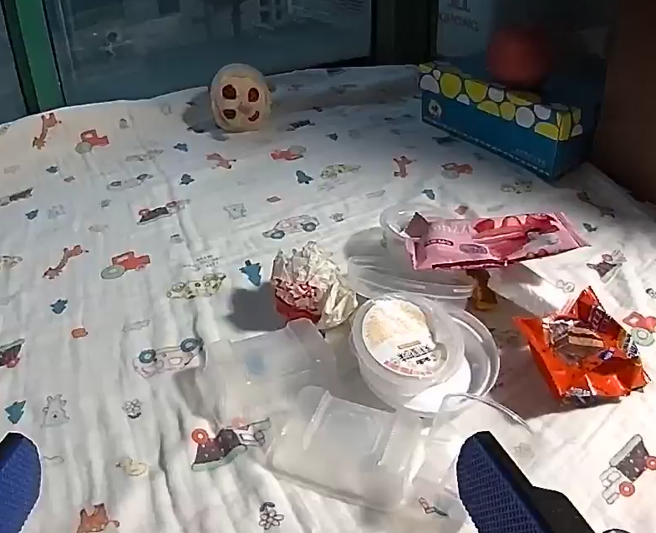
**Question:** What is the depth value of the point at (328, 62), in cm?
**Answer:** Looks like 86 centimeters.

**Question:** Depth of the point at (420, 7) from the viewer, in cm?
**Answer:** Looks like 85 centimeters.

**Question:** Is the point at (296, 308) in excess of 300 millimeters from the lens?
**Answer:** Yep.

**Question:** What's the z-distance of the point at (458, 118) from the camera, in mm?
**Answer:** That's 634 millimeters.

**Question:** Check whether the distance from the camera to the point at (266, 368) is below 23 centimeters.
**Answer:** Nope.

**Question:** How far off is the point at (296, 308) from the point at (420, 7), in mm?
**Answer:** My estimate is 734 millimeters.

